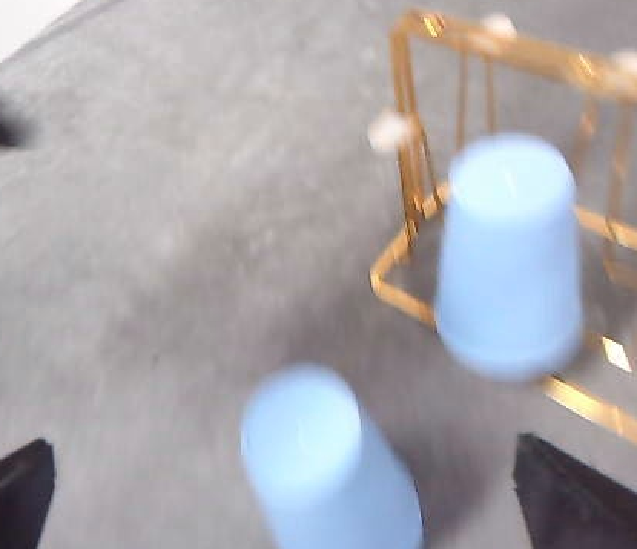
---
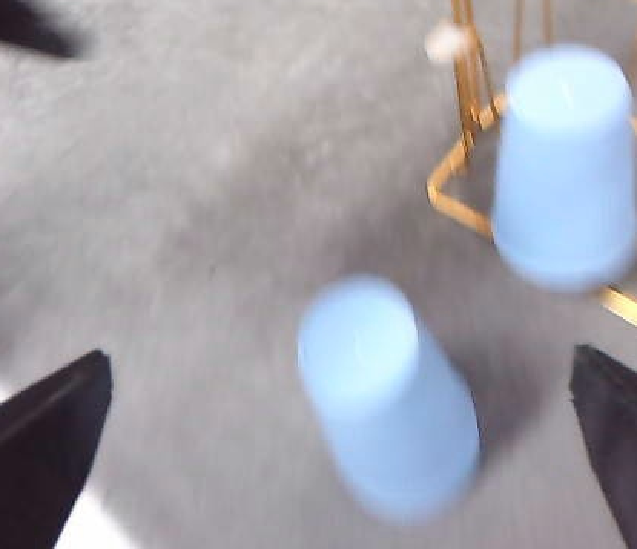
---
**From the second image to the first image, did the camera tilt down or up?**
Up

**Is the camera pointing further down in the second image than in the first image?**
Yes

